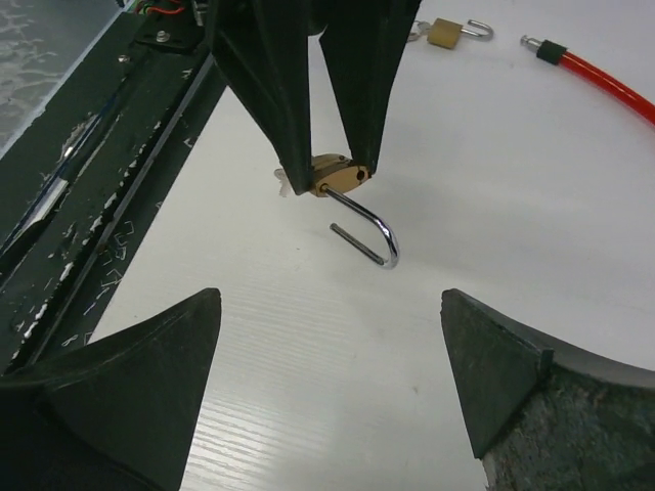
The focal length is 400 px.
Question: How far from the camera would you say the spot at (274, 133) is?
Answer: Somewhere near 0.185 metres.

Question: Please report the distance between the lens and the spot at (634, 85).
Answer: Roughly 0.416 metres.

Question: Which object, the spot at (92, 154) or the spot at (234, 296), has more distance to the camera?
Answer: The spot at (92, 154) is the more distant one.

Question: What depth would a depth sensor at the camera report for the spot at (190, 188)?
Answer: Approximately 0.356 metres.

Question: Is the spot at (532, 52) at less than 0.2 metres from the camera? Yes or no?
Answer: no

